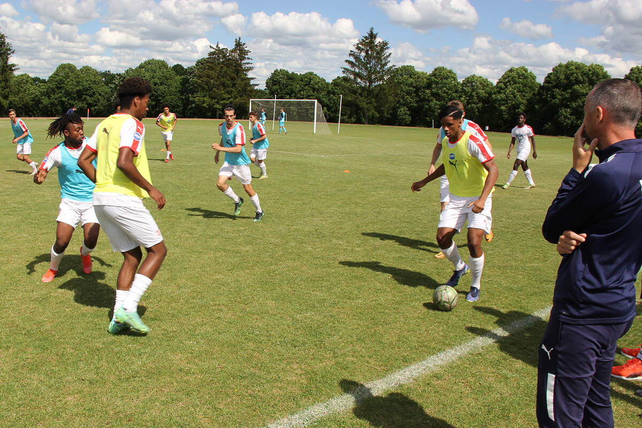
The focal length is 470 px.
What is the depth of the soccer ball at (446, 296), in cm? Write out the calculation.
Opposite edges: (445, 284), (445, 311)
Actual span ~ 30.3 cm
Span in the image = 311 - 284 = 27 px
Depth = focal length * actual span / span in the image = 470 * 30.3 / 27 = 527.4 cm
